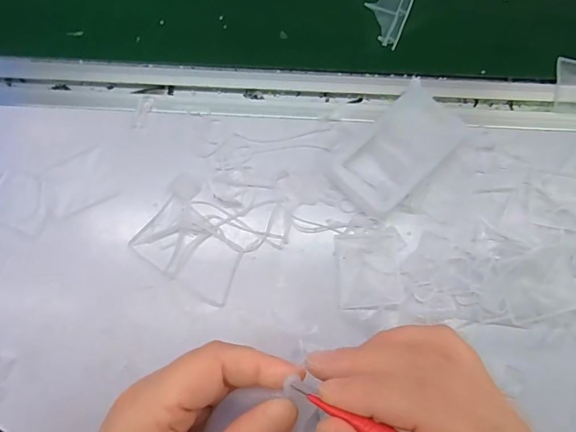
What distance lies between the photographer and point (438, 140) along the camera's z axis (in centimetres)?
28.5

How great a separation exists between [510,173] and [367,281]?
135 mm

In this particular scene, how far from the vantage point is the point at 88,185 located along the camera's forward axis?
307 mm

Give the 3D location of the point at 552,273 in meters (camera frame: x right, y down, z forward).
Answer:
(0.177, 0.039, 0.265)

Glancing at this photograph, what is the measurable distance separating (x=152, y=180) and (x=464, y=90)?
10.07 inches

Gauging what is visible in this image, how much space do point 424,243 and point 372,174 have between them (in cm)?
6.1

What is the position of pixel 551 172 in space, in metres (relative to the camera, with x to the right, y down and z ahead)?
(0.195, -0.032, 0.292)

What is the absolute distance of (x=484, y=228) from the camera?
0.920 feet

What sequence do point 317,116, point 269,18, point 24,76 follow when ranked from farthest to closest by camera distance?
point 269,18 > point 24,76 > point 317,116

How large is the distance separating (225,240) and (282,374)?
0.139 m

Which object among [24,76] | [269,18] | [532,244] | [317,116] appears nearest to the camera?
[532,244]

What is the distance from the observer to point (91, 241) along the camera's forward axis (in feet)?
0.976

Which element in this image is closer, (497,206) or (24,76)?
(497,206)

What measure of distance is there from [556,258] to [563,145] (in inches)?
3.59

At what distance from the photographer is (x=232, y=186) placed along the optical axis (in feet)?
0.982

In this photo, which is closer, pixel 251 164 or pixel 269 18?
pixel 251 164

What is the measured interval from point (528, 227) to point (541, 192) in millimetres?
31

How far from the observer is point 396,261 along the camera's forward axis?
281 mm

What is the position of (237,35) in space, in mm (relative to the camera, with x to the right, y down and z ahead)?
(-59, -215, 483)

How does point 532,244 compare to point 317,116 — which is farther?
point 317,116

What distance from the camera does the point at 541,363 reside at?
26.5cm

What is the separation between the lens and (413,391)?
0.442 ft

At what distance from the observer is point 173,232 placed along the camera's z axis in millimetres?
296
